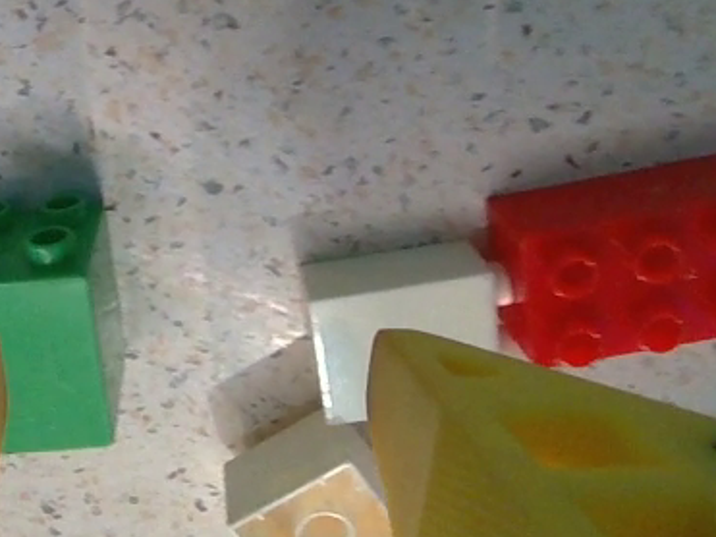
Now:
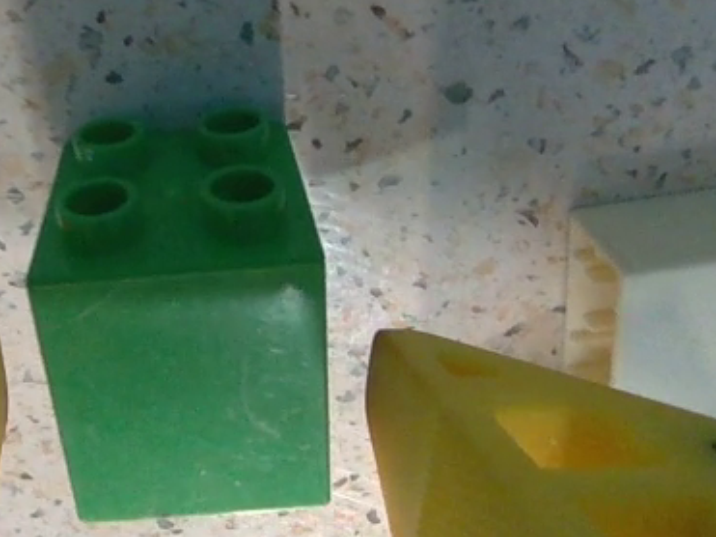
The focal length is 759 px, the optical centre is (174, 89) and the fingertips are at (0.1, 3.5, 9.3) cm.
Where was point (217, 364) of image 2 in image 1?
[35, 343]
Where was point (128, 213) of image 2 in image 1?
out of view
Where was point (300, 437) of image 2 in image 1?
[86, 394]
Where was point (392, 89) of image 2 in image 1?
[171, 184]
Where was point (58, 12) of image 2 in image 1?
out of view
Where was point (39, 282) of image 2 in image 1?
out of view
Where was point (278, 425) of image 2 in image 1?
[74, 385]
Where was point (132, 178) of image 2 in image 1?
out of view
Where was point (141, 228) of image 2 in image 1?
out of view
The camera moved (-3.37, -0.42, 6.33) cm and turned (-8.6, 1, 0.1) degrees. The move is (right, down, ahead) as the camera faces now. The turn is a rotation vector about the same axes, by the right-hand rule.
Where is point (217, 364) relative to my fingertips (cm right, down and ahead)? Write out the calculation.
In image 1: (35, 343)
Lens distortion: small
Corrected for the turn = (35, 343) rotated by (8.6, -1, -0.1) degrees = (27, 222)
Disparity in x = 27 - 217 = -190 px
Pixels from centre = 27 - 174 = -147 px
Depth = (focal length * move right - pixels from centre * move ahead) / disparity = (759 * (-3.37) - (-147) * 6.33) / (-190) = (-2557.83 - (-930.51)) / (-190) = -1627.32 / (-190) = 8.6 cm
Right of the camera = (x - centre x) * depth / focal length = (217 - 174) * 8.6 / 759 = 0.5 cm
Down from the camera = (y - centre y) * depth / focal length = (364 - 89) * 8.6 / 759 = 3.1 cm
Offset = (right, down, depth) - fingertips = (0.5, 3.1, 8.6) - (0.1, 3.5, 9.3) = (0.4, -0.4, -0.7) cm
Is that point where the fingertips would close? yes
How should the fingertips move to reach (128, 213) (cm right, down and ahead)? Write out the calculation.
In image 1: out of view, so can't triangulate
Depth: about 8.2 cm
Right of the camera = (x - centre x) * depth / focal length = (128 - 174) * 8.2 / 759 = -0.5 cm
Down from the camera = (y - centre y) * depth / focal length = (213 - 89) * 8.2 / 759 = 1.3 cm
Offset = (right, down, depth) - fingertips = (-0.5, 1.3, 8.2) - (0.1, 3.5, 9.3) = (-0.6, -2.2, -1.1) cm
Is that point where the fingertips would close? no
